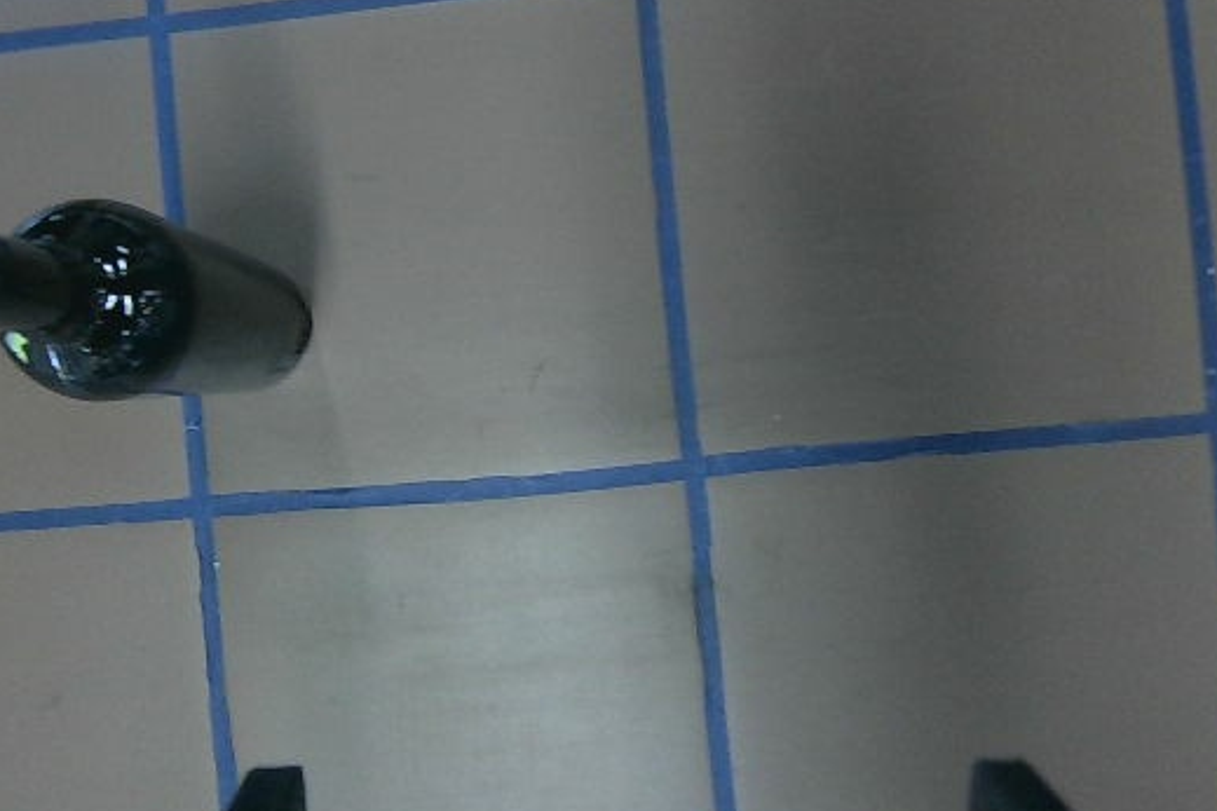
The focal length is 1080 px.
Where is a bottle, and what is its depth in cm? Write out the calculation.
Location: (113, 303)
Edges: (47, 385), (126, 207)
Apparent size = sqrt((126 - 47)^2 + (385 - 207)^2) = 195 px
Real size ≈ 6.7 cm
Depth = focal length * real size / apparent size = 1080 * 6.7 / 195 = 37.1 cm
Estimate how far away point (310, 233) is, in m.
0.527
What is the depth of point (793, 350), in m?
0.509
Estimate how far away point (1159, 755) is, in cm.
49.8
